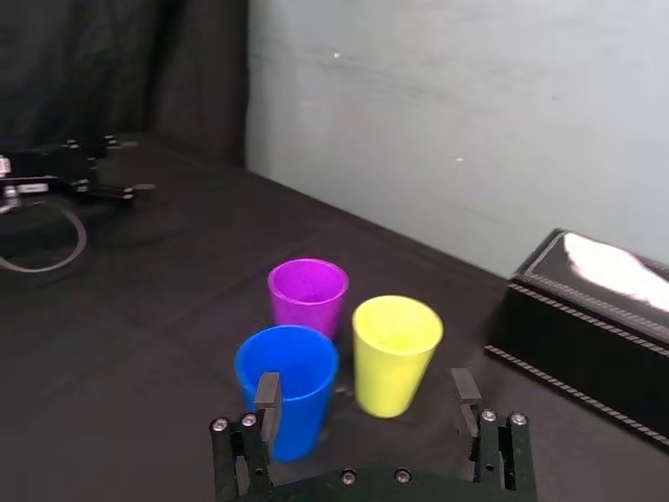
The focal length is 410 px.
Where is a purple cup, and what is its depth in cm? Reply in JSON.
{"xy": [307, 287], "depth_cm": 38.0}
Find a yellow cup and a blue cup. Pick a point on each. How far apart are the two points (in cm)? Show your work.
Yellow cup: pixel (398, 329), depth: about 33.9 cm
Blue cup: pixel (300, 352), depth: about 30.0 cm
Gap in the image plane: about 7.8 cm
Depth gap = 33.9 - 30.0 = 3.9 cm
Total distance = sqrt(gap in the image plane^2 + depth gap^2) = sqrt(7.8^2 + 3.9^2) = 8.7 cm
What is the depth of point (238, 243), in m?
0.535
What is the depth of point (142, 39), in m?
0.793
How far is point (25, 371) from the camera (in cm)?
33.7
